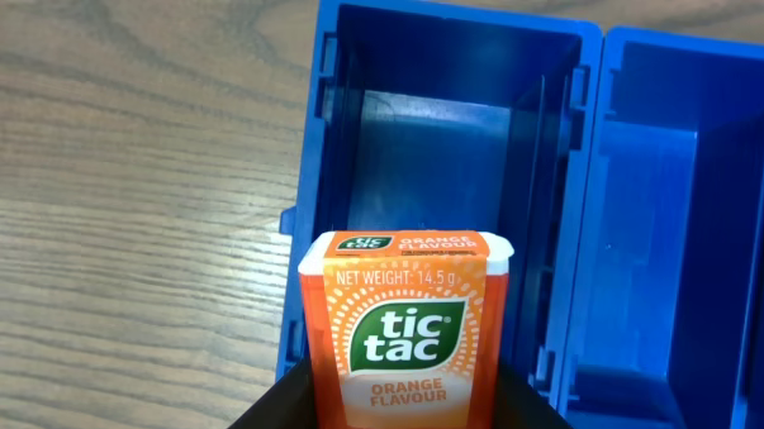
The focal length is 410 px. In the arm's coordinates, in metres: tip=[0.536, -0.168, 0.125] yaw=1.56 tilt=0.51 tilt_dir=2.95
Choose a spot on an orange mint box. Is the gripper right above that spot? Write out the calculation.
Orange mint box: pixel (408, 334)
Where the gripper would land: (397, 380)
Gap right in the picture ≈ 0.001 m
Gap up in the picture ≈ 0.016 m
Picture right, in the arm's axes = (cos(yaw), sin(yaw)) = (cos(1.56), sin(1.56)) = (0.011, 1.000)
Picture up, in the arm's axes = (-sin(yaw), cos(yaw)) = (-1.000, 0.011)
Move = gap right × picture right + gap up × picture up = 0.001 × (0.011, 1.000) + 0.016 × (-1.000, 0.011) = (-0.016, 0.001) m
New position = tip + move = (0.536, -0.168) + (-0.016, 0.001) = (0.520, -0.167) m
Distance to move = √((-0.016)² + 0.001²) = 0.016 m
Lined up (within 0.02 m)? 0.016 < 0.02, so yes
